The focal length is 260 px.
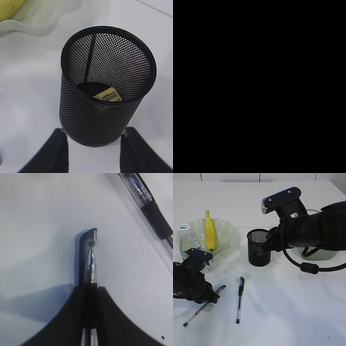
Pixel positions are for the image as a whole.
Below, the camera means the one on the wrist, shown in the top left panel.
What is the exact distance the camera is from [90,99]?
0.205m

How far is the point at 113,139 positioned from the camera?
0.286 metres

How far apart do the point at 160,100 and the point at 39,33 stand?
186 millimetres

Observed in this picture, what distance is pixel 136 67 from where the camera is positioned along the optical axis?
0.259 m

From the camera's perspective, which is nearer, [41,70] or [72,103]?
[72,103]

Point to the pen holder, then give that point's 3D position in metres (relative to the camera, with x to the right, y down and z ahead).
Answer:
(106,87), at (0.025, 0.001, 0.322)

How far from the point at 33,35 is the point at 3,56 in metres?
0.052

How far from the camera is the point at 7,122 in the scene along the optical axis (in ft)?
0.967

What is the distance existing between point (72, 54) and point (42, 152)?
0.164m

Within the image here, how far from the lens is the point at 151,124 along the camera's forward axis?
1.025ft

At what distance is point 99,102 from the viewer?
0.671 feet

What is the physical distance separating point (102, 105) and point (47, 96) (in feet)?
0.413

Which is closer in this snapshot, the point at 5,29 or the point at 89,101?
the point at 89,101

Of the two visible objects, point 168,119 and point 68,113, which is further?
point 168,119

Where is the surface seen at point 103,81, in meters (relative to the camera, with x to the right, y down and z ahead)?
(0.021, -0.006, 0.320)

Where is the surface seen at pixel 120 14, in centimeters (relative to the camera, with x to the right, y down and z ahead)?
(5.2, -11.1, 40.8)

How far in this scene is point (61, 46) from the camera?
361mm

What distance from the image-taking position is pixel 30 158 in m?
0.277
